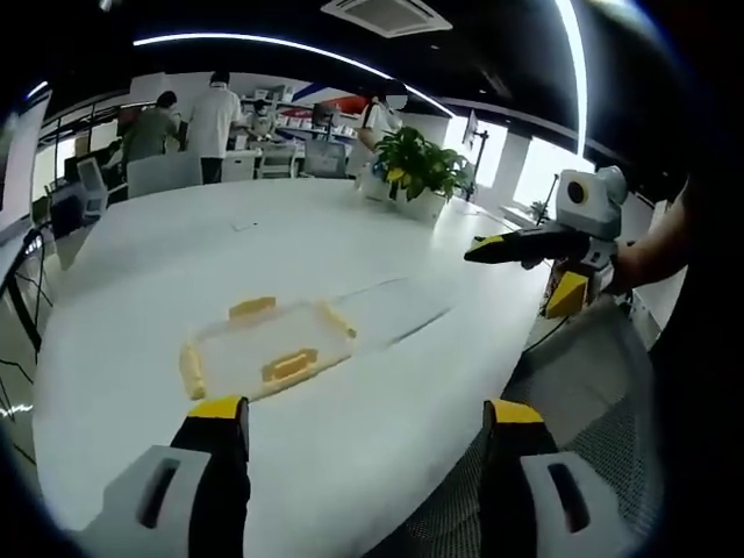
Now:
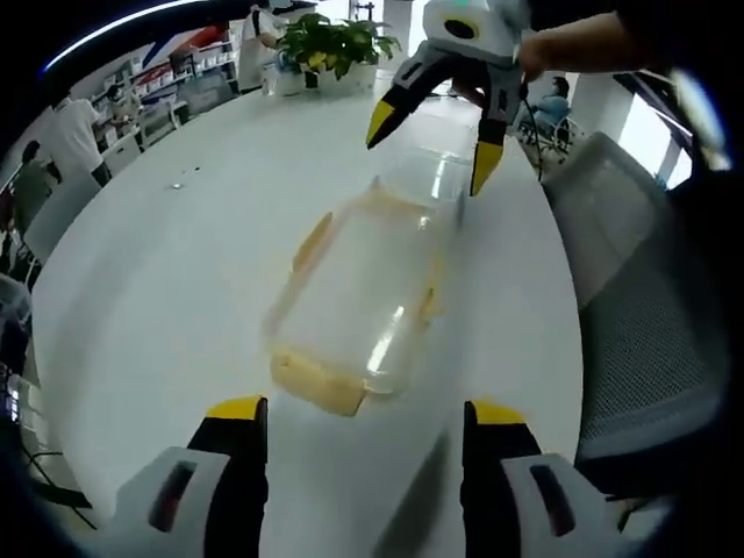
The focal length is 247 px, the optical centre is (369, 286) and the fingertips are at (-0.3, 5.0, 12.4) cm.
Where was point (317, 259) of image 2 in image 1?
[253, 322]
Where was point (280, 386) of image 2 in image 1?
[181, 374]
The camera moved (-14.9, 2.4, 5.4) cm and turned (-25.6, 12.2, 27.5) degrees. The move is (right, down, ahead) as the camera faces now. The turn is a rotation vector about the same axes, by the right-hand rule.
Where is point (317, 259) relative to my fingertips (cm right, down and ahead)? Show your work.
Match in image 1: (253, 322)
Lens distortion: small
With the camera's turn undone = (253, 322) rotated by (25.6, -12.2, -27.5) degrees = (192, 281)
Disparity in x = 192 - 317 = -125 px
Pixels from centre = 192 - 369 = -177 px
Depth = (focal length * move right - pixels from centre * move ahead) / disparity = (247 * (-14.9) - (-177) * 5.4) / (-125) = (-3680.3 - (-955.8)) / (-125) = -2724.5 / (-125) = 21.8 cm
Right of the camera = (x - centre x) * depth / focal length = (317 - 369) * 21.8 / 247 = -4.6 cm
Down from the camera = (y - centre y) * depth / focal length = (259 - 286) * 21.8 / 247 = -2.4 cm
From the fingertips = (right, down, depth) - fingertips = (-4.6, -2.4, 21.8) - (-0.3, 5.0, 12.4) = (-4.3, -7.4, 9.4) cm
Between the fingers? no
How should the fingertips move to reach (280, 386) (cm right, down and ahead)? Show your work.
Match in image 1: (181, 374)
Lens distortion: too large to triangulate
Depth by eye ≈ 14.8 cm
Right of the camera ≈ -5.9 cm
Down from the camera ≈ 6.7 cm
From the fingertips = (right, down, depth) - fingertips = (-5.9, 6.7, 14.8) - (-0.3, 5.0, 12.4) = (-5.6, 1.7, 2.4) cm
Between the fingers? no
